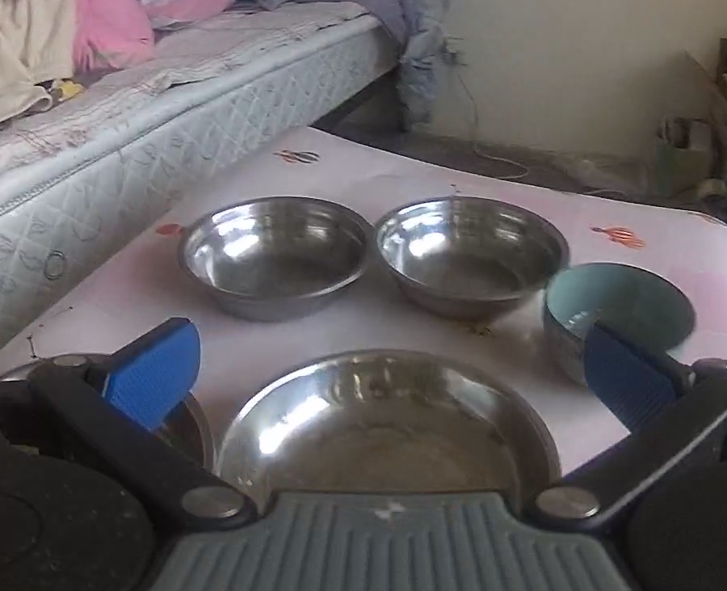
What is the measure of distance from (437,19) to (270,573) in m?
1.77

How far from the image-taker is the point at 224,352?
1.515 feet

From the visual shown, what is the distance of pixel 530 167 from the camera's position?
1833mm

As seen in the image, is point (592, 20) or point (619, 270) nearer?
point (619, 270)

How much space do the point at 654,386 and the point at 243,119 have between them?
45.58 inches

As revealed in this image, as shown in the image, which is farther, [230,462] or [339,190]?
[339,190]

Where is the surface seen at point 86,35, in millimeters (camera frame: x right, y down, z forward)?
(-529, -463, 969)

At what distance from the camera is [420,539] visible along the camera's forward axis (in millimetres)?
56

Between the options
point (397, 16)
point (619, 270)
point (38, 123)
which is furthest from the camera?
point (397, 16)

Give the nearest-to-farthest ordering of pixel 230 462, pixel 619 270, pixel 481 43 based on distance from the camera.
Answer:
1. pixel 230 462
2. pixel 619 270
3. pixel 481 43

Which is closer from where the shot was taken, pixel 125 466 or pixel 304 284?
pixel 125 466

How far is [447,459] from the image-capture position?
372 millimetres

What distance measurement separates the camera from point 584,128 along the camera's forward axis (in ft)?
6.03

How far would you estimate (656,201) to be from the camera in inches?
61.10

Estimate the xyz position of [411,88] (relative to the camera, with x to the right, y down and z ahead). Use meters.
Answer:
(0.152, -0.656, 1.842)

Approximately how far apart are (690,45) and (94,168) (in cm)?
170.6

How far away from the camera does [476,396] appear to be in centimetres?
38.0

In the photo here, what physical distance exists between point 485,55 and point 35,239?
5.156 feet

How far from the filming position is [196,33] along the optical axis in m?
1.27

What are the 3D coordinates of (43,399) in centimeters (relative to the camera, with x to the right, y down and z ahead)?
(-4.7, 1.7, 8.1)

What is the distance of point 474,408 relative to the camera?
37.9 cm

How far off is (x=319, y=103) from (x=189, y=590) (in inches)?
58.52

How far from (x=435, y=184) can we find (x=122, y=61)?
0.71 metres
